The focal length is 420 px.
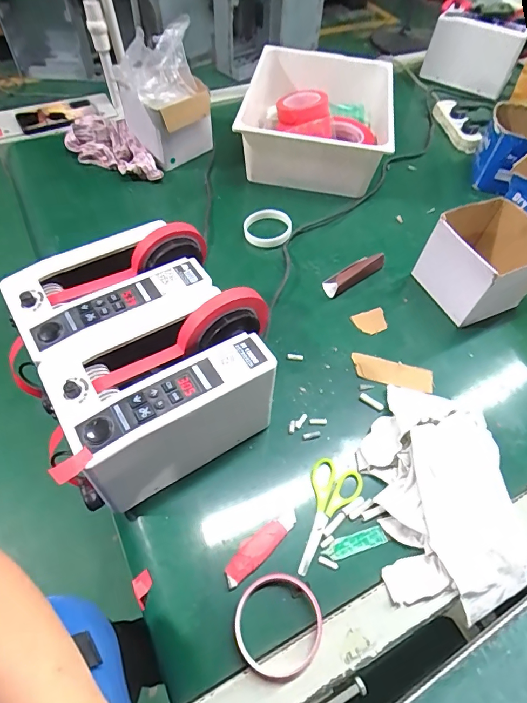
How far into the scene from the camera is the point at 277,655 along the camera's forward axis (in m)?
0.41

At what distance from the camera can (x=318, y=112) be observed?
3.098 ft

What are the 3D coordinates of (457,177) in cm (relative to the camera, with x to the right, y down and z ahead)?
(41.8, -37.6, 91.4)

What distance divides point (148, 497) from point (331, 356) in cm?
30.9

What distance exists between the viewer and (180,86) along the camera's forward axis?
796 mm

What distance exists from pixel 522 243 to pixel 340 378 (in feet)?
1.21

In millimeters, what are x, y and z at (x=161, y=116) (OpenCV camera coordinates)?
(-179, -412, 742)

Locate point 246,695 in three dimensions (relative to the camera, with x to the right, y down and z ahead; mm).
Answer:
(-16, 316, 389)

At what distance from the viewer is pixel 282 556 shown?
456 mm

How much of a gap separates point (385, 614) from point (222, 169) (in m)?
0.82

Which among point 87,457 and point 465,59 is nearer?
point 87,457

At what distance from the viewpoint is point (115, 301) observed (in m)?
0.46

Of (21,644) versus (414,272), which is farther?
(414,272)

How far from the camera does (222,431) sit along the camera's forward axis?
0.47 m

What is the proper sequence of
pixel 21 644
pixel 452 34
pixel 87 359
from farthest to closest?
pixel 452 34 → pixel 87 359 → pixel 21 644

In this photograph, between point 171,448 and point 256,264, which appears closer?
point 171,448

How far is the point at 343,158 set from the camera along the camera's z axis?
31.04 inches

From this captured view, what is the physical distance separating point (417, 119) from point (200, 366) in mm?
960

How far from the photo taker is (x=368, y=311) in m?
0.66

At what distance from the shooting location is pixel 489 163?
83.5 cm

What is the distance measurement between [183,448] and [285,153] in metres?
0.59

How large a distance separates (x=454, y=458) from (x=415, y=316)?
0.27 m

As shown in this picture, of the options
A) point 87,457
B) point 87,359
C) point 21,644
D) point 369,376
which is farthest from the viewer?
point 369,376
